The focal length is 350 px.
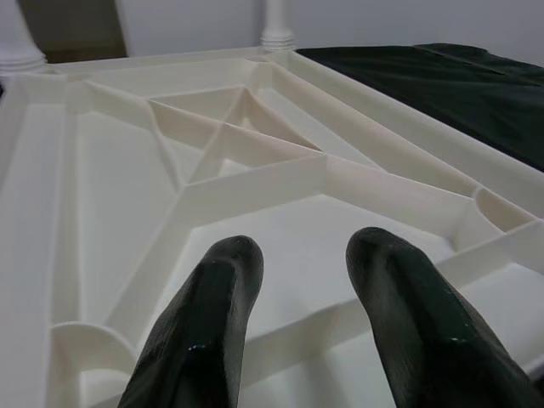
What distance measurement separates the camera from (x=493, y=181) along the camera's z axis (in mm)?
233

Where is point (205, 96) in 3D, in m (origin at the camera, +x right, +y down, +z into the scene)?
(-0.068, -0.104, 0.327)

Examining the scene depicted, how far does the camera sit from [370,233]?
9.6cm

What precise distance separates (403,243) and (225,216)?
0.521ft

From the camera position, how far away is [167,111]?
301 mm

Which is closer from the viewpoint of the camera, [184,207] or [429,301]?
[429,301]

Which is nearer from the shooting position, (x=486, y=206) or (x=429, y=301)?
(x=429, y=301)

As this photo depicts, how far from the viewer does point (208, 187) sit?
0.686 feet

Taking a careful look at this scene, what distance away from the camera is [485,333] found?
6.1 centimetres

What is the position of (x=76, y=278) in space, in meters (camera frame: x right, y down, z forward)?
(-0.106, 0.039, 0.180)

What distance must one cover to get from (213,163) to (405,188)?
137 mm

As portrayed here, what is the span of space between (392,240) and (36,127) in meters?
0.371

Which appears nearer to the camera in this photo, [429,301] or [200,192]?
[429,301]

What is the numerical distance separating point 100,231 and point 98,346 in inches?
4.07

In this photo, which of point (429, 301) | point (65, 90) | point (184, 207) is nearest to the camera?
point (429, 301)

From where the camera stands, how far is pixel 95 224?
0.220m

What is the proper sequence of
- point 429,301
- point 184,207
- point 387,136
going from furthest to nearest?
point 387,136 → point 184,207 → point 429,301

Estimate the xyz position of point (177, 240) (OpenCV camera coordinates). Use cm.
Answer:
(-5.6, 2.0, 19.6)

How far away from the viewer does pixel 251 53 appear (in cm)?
46.4

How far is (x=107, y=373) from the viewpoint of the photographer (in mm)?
136

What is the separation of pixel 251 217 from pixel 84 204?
11.6cm

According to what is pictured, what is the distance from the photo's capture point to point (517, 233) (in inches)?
6.94

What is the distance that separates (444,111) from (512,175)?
0.167 m
